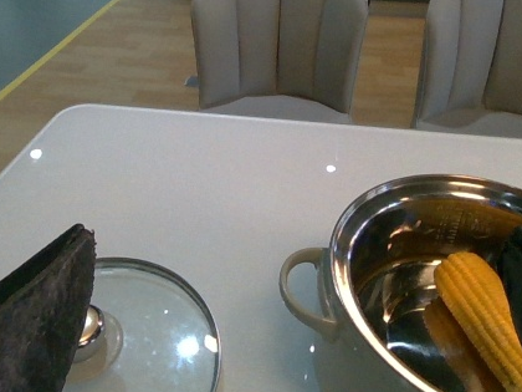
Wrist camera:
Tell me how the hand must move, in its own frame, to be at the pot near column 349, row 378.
Right: 2.4 inches, then down: 9.6 inches, then forward: 5.2 inches.
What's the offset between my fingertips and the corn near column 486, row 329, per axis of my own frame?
Right: 7.1 inches, then down: 10.2 inches, then forward: 7.3 inches.
